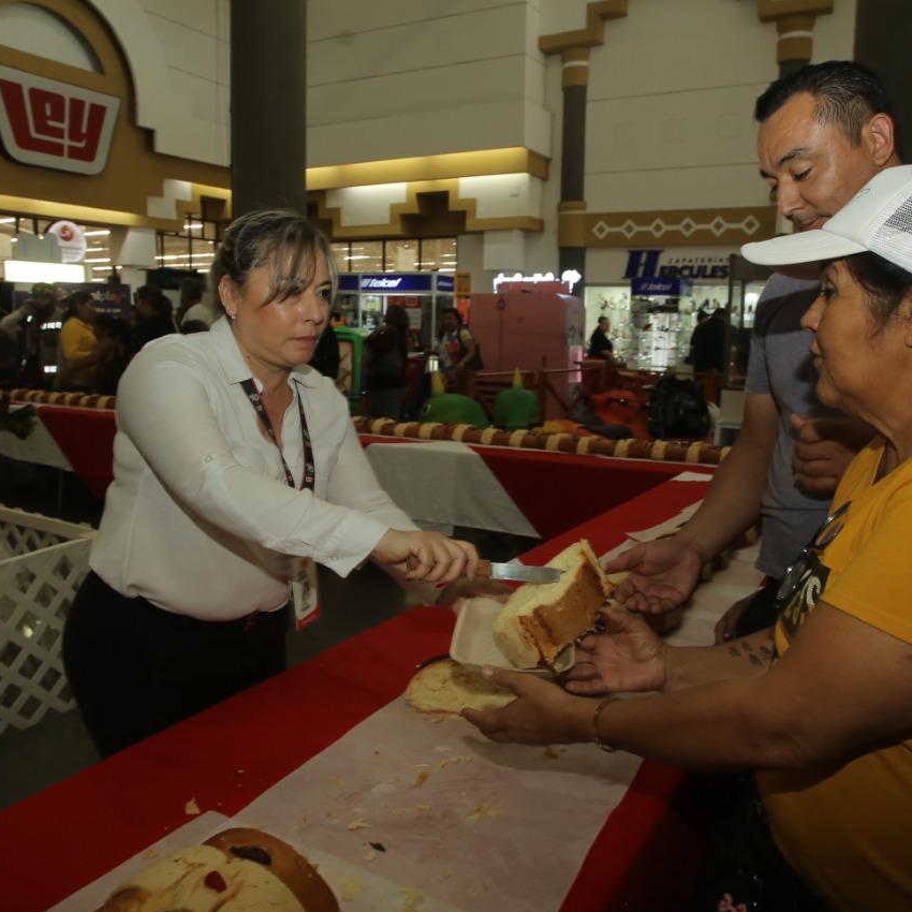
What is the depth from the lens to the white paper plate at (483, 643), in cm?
169.7
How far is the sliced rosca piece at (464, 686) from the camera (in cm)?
159.9
